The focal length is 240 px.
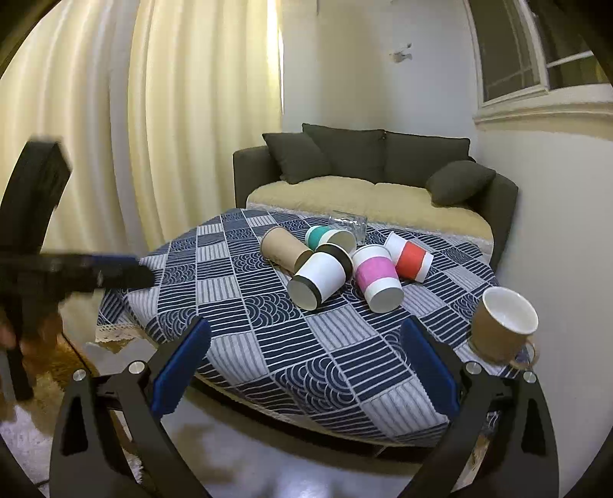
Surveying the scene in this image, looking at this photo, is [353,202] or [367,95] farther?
[367,95]

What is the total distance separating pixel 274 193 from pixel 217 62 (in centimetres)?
89.0

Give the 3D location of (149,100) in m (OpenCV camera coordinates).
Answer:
(-0.664, -0.662, 0.687)

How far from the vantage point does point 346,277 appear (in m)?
0.362

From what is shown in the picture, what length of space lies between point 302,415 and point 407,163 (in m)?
1.361

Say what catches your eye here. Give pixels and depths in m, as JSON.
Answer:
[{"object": "dark grey sofa", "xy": [498, 199], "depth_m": 0.706}]

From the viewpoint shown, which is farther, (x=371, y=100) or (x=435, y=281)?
(x=371, y=100)

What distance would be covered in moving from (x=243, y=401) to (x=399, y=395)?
227 mm

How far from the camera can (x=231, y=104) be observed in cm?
118.2

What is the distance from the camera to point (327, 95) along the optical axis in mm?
1356

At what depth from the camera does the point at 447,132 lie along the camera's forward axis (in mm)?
1157

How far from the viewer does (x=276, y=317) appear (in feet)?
1.069

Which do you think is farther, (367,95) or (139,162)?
(367,95)

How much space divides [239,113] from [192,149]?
0.466m

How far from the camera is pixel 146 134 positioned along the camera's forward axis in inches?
28.73

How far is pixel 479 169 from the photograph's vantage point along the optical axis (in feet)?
2.522

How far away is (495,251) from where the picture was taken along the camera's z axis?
2.514 ft

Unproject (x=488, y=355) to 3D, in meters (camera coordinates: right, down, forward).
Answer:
(0.244, 0.134, 0.218)
